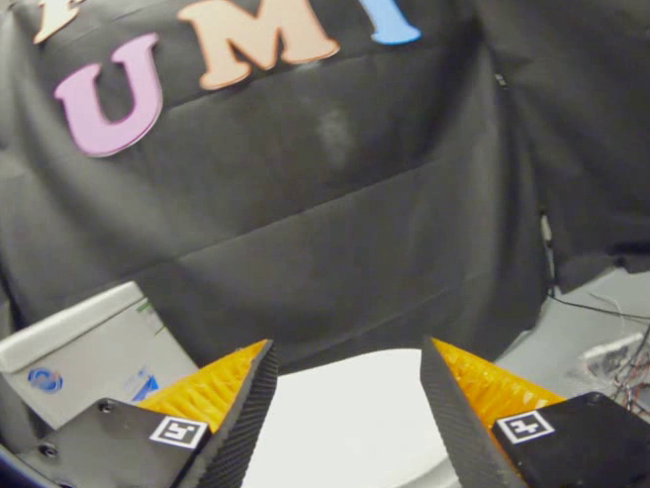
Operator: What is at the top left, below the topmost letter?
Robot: A purple letter U
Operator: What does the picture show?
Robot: Two black and orange gripper fingers point toward a white surface, with a dark cloth backdrop carrying colourful letters behind.
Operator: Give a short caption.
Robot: Robot gripper facing a dark lettered backdrop
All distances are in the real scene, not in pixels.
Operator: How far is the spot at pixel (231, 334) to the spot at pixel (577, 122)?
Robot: 1125mm
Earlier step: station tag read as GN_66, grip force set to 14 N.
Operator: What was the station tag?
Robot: GN_66
